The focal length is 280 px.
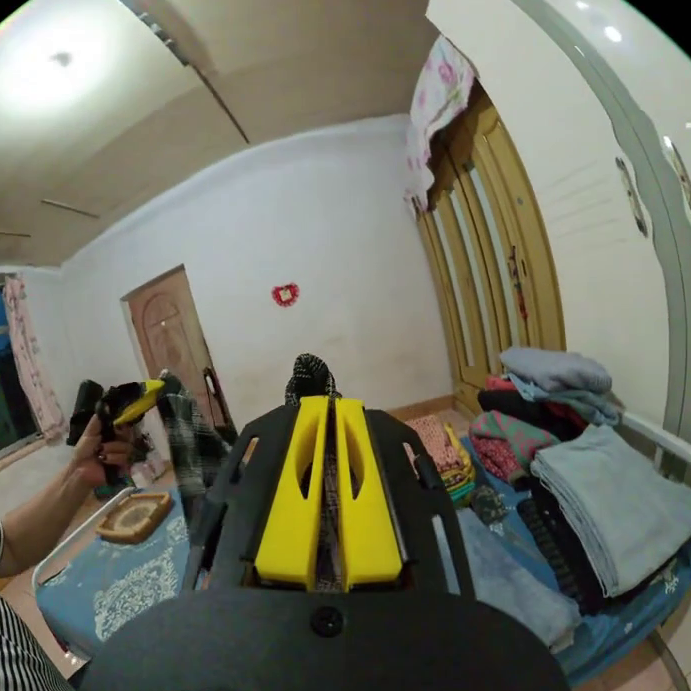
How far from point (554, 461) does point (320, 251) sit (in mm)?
3569

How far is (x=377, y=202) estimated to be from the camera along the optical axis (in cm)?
366.9

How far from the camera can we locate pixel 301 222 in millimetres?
3678

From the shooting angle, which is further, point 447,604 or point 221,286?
point 221,286

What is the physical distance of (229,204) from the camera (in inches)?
142.66

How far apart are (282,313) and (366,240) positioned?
1507 mm

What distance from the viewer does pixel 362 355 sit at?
12.761ft

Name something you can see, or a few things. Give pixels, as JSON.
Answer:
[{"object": "plaid pants", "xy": [309, 374]}]

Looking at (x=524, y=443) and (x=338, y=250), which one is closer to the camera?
(x=524, y=443)

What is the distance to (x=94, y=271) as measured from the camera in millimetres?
3616

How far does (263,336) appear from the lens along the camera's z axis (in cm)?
381.9

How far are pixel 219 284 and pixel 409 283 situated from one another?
2.632 m

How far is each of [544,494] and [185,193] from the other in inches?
200.10

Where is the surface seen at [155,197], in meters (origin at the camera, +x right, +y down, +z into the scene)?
(-2.882, -2.506, 3.562)

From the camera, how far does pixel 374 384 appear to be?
12.907 ft

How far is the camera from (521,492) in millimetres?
1048

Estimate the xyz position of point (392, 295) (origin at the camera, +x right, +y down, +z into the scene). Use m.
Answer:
(0.639, -0.695, 3.829)

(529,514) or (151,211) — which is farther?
(151,211)
